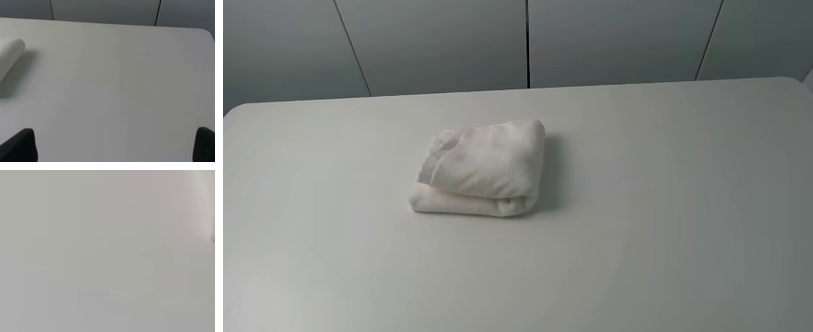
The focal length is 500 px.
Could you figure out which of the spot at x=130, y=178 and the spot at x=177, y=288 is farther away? The spot at x=130, y=178 is farther.
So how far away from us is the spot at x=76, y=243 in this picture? It's about 0.464 meters away.
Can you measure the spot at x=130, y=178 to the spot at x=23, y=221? Roughly 0.120 meters in a straight line.
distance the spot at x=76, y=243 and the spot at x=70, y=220 Somewhere around 0.029 meters.
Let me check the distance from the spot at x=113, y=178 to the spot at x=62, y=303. Just about 0.157 meters.
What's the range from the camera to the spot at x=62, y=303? The camera is 0.425 meters from the spot at x=62, y=303.
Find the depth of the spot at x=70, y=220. Looks like 0.481 meters.
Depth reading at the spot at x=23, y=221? The spot at x=23, y=221 sits about 0.476 meters away.
